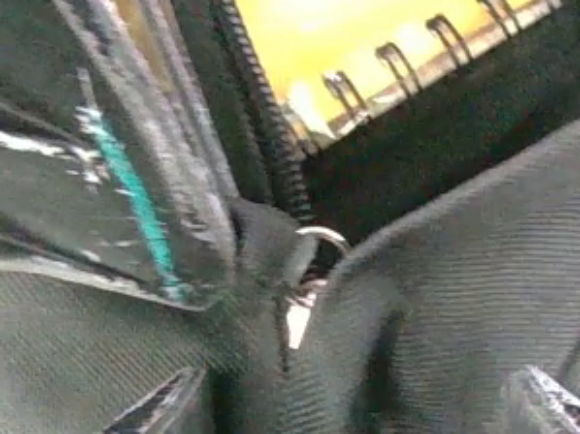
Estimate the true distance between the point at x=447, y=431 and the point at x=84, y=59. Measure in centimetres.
8.9
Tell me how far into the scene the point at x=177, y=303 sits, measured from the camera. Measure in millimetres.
134
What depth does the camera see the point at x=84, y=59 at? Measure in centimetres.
9.7
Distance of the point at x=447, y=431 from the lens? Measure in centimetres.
14.6
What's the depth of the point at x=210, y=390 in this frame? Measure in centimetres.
14.6
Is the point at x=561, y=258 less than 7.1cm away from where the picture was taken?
No.
